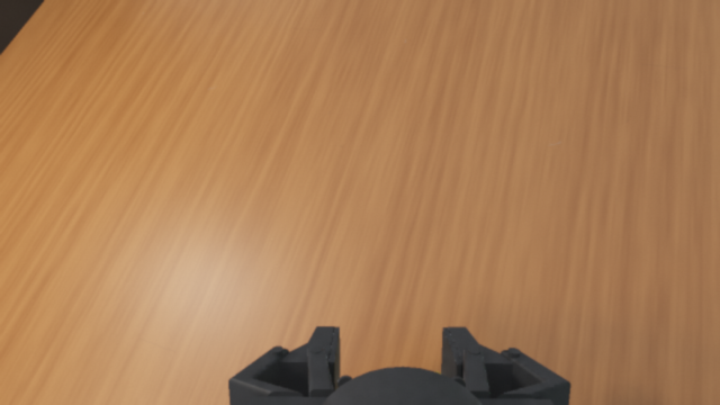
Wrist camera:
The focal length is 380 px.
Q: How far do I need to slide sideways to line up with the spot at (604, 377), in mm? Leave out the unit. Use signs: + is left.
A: -127
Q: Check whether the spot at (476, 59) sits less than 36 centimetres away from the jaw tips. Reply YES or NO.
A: YES
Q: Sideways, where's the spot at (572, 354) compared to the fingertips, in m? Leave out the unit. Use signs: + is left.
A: -0.112
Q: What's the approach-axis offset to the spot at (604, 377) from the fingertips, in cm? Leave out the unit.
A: 4.5
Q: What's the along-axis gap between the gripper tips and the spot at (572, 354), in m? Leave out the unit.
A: 0.053
